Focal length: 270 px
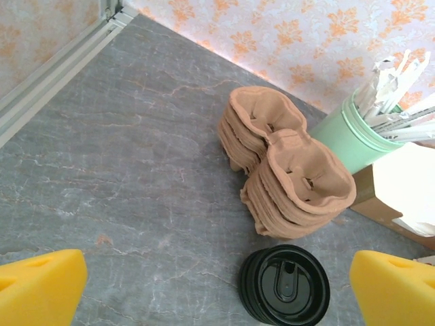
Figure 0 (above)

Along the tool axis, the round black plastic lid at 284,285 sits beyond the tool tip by 6.0 inches.
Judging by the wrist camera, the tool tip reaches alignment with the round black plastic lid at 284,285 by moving down.
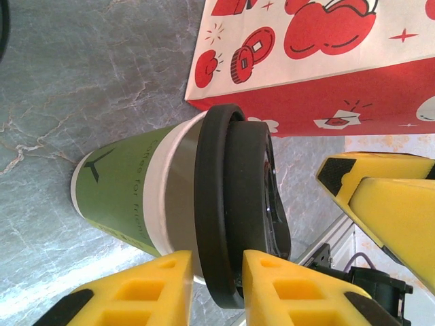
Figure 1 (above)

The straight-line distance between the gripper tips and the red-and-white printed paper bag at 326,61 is 6.1 inches.
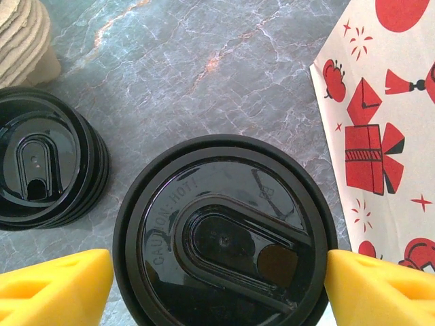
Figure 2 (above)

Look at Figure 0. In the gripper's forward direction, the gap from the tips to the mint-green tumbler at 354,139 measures 11.4 inches.
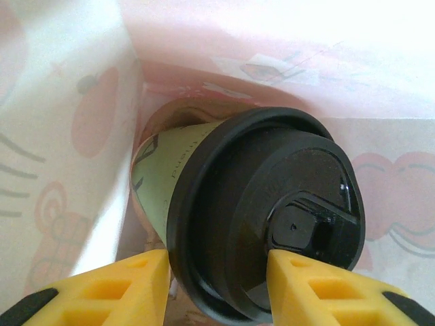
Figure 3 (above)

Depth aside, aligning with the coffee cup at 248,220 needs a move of 0.4 inches right and 0.7 inches up.
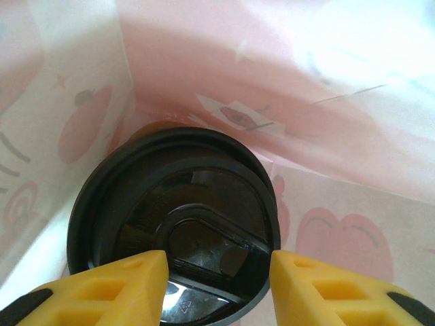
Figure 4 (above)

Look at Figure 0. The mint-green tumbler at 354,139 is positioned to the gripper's right.
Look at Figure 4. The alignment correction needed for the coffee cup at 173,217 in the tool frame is 0.7 inches left and 0.4 inches up.
